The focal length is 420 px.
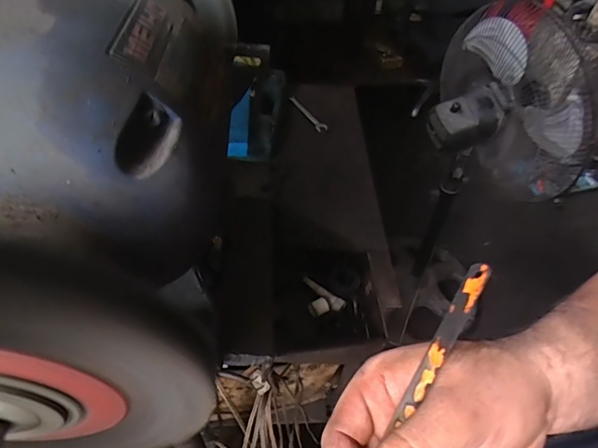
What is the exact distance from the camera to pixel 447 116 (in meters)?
1.00

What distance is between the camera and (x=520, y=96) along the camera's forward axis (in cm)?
96.9

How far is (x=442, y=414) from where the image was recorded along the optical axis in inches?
7.19

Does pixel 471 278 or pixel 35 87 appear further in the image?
pixel 471 278

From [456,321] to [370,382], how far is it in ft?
0.18

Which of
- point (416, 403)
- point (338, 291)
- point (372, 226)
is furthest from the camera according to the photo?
point (372, 226)

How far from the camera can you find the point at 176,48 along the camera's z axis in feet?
0.66

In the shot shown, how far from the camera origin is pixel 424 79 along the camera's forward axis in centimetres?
233.7

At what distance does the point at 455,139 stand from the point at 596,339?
0.84 meters

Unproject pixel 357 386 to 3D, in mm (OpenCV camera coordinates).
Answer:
(31, 86, 223)

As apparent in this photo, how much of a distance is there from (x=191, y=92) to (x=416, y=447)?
18.4 centimetres

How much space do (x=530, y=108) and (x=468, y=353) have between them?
95.2 centimetres

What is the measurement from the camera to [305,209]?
760mm

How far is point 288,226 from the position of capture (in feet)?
1.31

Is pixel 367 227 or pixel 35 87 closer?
pixel 35 87

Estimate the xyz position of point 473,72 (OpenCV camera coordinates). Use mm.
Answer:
(454, -393, 1100)

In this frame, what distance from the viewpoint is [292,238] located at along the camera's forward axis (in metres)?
0.40

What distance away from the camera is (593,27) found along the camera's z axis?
5.931ft

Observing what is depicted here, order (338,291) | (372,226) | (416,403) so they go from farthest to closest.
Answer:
(372,226) → (338,291) → (416,403)

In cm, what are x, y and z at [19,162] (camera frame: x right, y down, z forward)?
(-9.7, -2.1, 14.7)

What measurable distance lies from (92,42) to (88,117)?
35mm

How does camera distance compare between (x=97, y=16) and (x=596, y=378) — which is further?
(x=596, y=378)

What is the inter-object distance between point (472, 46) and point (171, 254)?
1120mm
